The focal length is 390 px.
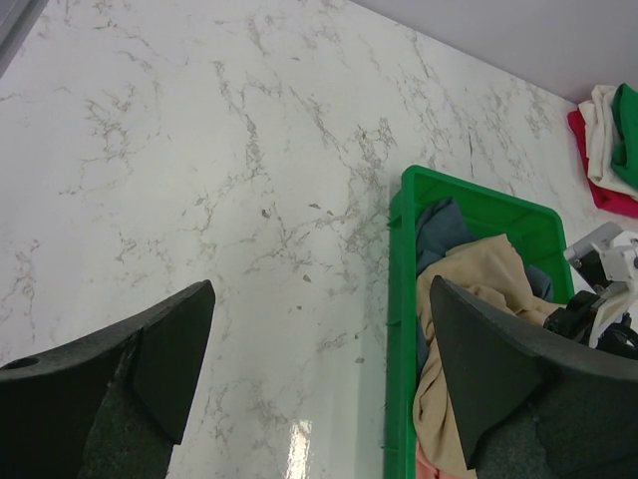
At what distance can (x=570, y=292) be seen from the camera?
48.0 cm

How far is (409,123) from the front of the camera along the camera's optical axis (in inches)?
22.78

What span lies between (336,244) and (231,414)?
21.1cm

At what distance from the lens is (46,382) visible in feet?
0.199

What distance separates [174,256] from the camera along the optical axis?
0.388m

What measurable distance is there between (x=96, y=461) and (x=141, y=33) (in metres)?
0.522

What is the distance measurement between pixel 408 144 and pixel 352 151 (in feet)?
0.314

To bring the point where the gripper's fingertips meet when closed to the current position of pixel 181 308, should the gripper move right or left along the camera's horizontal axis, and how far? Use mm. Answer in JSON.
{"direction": "left", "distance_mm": 41}

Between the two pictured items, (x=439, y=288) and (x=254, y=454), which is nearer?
(x=439, y=288)

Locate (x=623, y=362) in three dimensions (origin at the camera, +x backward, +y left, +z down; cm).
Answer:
(-7.5, -5.8, 2.4)

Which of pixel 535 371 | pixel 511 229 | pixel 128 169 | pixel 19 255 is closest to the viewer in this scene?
pixel 535 371

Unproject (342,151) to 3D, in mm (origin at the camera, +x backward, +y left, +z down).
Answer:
(-514, -24, -118)

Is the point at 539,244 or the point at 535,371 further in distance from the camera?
the point at 539,244

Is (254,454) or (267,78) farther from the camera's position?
(267,78)

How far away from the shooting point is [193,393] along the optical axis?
0.418 feet

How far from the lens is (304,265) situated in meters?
0.436

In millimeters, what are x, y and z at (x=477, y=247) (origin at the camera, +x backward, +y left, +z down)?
(-463, -181, 8)

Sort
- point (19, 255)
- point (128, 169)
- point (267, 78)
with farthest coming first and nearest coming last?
point (267, 78), point (128, 169), point (19, 255)

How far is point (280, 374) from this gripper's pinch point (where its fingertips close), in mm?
264

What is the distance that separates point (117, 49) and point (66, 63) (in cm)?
5.7

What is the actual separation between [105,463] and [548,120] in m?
0.833

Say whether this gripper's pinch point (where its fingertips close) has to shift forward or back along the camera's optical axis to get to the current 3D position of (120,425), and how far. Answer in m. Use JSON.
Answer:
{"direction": "back", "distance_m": 0.067}

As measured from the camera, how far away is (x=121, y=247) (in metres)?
0.374

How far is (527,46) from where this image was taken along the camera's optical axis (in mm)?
677

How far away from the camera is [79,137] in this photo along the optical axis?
1.301 feet

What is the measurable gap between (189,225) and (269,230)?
0.085 meters

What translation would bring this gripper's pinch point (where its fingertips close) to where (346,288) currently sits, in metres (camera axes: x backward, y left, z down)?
(-0.295, -0.027, 0.035)
